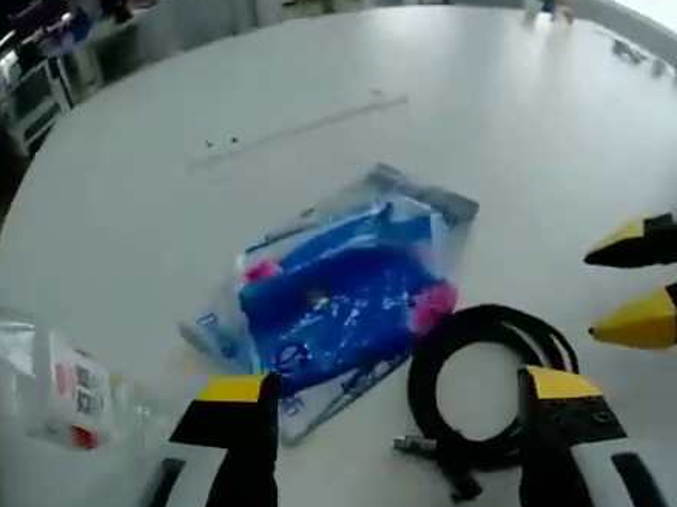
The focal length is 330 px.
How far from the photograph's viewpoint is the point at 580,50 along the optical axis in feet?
1.979

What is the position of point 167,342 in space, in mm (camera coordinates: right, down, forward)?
(-134, 69, 223)

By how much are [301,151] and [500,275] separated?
237 millimetres

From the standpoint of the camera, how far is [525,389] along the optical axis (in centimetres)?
9.4

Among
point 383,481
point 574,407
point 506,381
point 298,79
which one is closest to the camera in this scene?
point 574,407

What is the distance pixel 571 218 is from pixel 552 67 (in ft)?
1.574

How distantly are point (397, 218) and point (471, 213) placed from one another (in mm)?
64

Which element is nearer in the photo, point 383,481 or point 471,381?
point 383,481

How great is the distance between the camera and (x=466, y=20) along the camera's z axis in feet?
2.287

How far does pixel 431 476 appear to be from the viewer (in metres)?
0.154

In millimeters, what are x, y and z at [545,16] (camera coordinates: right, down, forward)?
(801, -971, 866)

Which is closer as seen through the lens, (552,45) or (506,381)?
(506,381)

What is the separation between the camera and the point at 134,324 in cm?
23.4

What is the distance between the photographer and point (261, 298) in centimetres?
18.0

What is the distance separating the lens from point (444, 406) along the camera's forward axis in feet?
0.588

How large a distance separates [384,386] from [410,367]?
20mm

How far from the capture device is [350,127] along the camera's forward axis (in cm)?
36.4

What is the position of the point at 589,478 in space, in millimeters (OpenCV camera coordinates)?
(53, 53, 44)

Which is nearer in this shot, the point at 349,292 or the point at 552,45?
the point at 349,292

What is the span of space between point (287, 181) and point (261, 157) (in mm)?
56

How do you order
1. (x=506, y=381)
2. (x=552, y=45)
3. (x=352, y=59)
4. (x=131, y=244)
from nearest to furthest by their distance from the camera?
(x=506, y=381)
(x=131, y=244)
(x=352, y=59)
(x=552, y=45)

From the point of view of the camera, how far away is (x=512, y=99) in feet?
1.292

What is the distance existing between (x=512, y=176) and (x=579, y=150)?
0.136 meters
